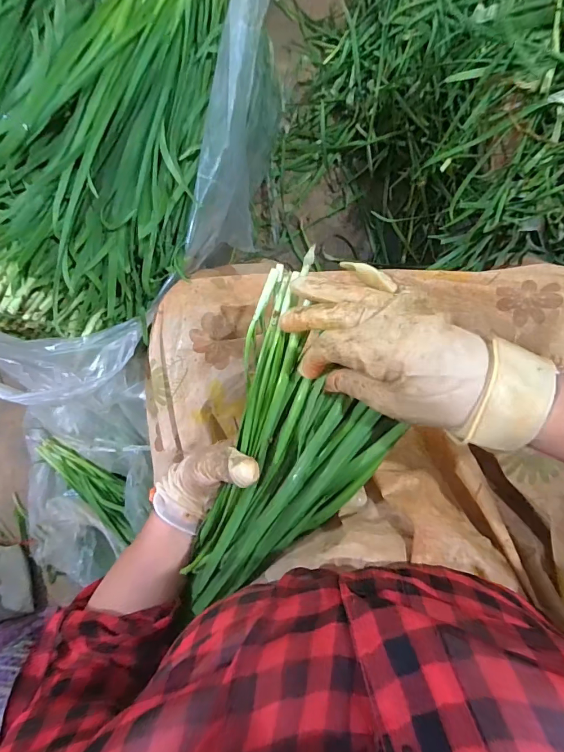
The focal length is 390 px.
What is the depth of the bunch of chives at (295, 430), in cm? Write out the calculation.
Edges: (313, 247), (221, 599)
Real size ≈ 27.6 cm
Size in the image = √((313 - 221)² + (599 - 247)²) = 364 px
Distance = focal length · real size / size in the image = 390 · 27.6 / 364 = 29.6 cm
